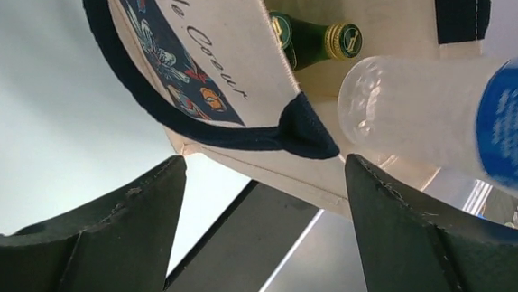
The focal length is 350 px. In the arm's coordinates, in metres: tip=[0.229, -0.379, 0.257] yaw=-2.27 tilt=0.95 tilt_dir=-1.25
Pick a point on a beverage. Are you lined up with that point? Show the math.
Beverage: at (476, 117)
Spot straight below the gripper: (191, 136)
Error right in the picture ≈ 0.086 m
Error up in the picture ≈ 0.015 m
Picture right, in the arm's axes = (cos(yaw), sin(yaw)) = (cos(-2.27), sin(-2.27)) = (-0.644, -0.765)
Picture up, in the arm's axes = (-sin(yaw), cos(yaw)) = (0.765, -0.644)
Move = error right × picture right + error up × picture up = 0.086 × (-0.644, -0.765) + 0.015 × (0.765, -0.644) = (-0.044, -0.075) m
Goal = tip + move = (0.229, -0.379) + (-0.044, -0.075) = (0.185, -0.454) m
Distance to move = √((-0.044)² + (-0.075)²) = 0.087 m
Lined up (within 0.02 m)? 0.087 ≥ 0.02, so no
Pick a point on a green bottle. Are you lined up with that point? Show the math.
Green bottle: at (308, 44)
Spot straight below the gripper: (191, 136)
Error right in the picture ≈ 0.137 m
Error up in the picture ≈ 0.063 m
Picture right, in the arm's axes = (cos(yaw), sin(yaw)) = (cos(-2.27), sin(-2.27)) = (-0.644, -0.765)
Picture up, in the arm's axes = (-sin(yaw), cos(yaw)) = (0.765, -0.644)
Move = error right × picture right + error up × picture up = 0.137 × (-0.644, -0.765) + 0.063 × (0.765, -0.644) = (-0.040, -0.145) m
Goal = tip + move = (0.229, -0.379) + (-0.040, -0.145) = (0.189, -0.524) m
Distance to move = √((-0.040)² + (-0.145)²) = 0.150 m
Lined up (within 0.02 m)? 0.150 ≥ 0.02, so no
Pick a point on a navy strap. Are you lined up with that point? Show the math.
Navy strap: at (462, 8)
Spot straight below the gripper: (191, 136)
Error right in the picture ≈ 0.159 m
Error up in the picture ≈ 0.078 m
Picture right, in the arm's axes = (cos(yaw), sin(yaw)) = (cos(-2.27), sin(-2.27)) = (-0.644, -0.765)
Picture up, in the arm's axes = (-sin(yaw), cos(yaw)) = (0.765, -0.644)
Move = error right × picture right + error up × picture up = 0.159 × (-0.644, -0.765) + 0.078 × (0.765, -0.644) = (-0.043, -0.172) m
Goal = tip + move = (0.229, -0.379) + (-0.043, -0.172) = (0.186, -0.551) m
Distance to move = √((-0.043)² + (-0.172)²) = 0.177 m
Lined up (within 0.02 m)? 0.177 ≥ 0.02, so no
